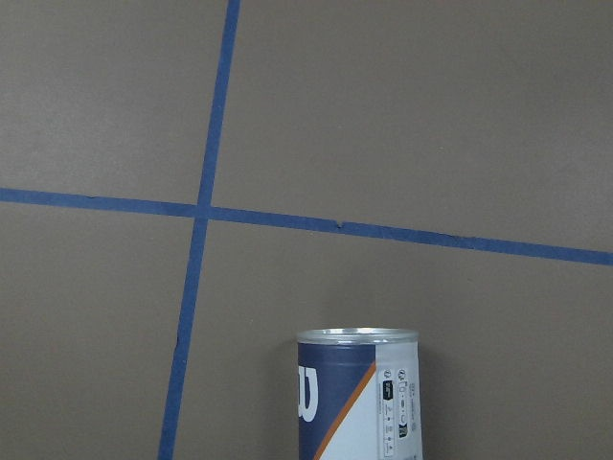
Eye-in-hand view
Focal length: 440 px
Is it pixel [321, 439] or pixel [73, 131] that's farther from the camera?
pixel [73, 131]
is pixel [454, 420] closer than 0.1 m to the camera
no
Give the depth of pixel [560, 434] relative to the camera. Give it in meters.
around 0.322 m
